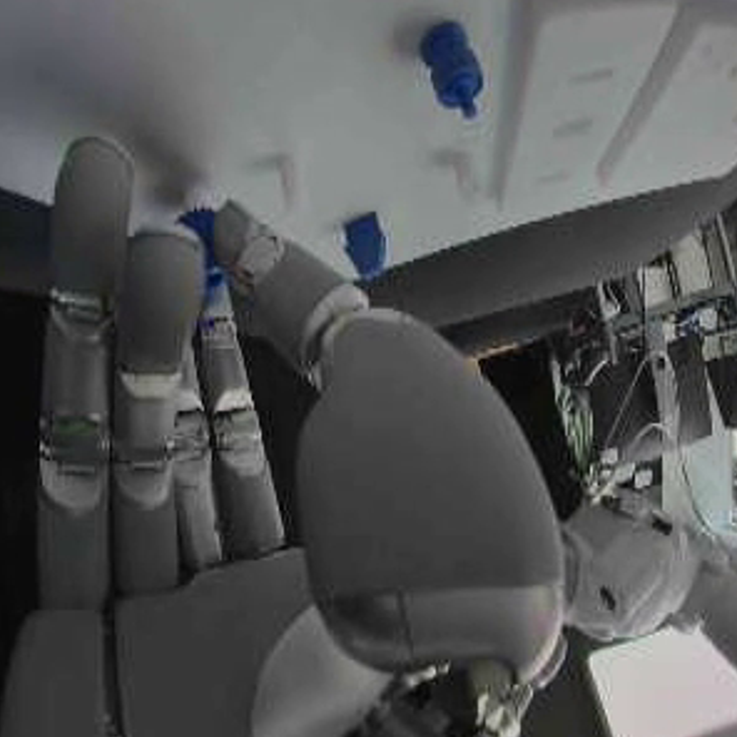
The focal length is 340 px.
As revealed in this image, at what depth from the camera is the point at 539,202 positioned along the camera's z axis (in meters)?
0.186

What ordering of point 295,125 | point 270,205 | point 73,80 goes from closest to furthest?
1. point 73,80
2. point 295,125
3. point 270,205

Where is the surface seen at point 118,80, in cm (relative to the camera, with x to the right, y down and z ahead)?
(-5.8, -5.9, 5.5)

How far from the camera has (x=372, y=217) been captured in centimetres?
16.5

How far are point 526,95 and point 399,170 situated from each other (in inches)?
2.30

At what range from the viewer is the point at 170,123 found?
7.5cm

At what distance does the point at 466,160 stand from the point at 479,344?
54.41 inches

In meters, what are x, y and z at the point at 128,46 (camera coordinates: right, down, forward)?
(-0.050, -0.060, 0.049)

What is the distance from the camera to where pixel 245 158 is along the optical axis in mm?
102

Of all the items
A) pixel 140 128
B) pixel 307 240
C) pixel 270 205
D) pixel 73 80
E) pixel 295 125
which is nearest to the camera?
pixel 73 80

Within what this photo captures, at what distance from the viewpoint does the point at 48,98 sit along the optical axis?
4.7cm

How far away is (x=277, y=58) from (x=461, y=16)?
0.164 ft

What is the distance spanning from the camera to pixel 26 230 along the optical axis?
0.277ft

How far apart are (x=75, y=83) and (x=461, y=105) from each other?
0.099 m

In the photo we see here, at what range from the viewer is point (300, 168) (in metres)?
0.117

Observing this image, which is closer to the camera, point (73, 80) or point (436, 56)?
point (73, 80)

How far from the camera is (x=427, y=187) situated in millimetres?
154

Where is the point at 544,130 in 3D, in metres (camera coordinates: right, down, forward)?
(0.073, -0.072, 0.114)

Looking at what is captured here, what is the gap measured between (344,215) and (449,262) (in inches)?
5.95

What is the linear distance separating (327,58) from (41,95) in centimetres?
7.7

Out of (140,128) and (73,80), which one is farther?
(140,128)

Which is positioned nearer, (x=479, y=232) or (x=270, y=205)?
(x=270, y=205)

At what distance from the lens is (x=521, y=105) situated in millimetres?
99
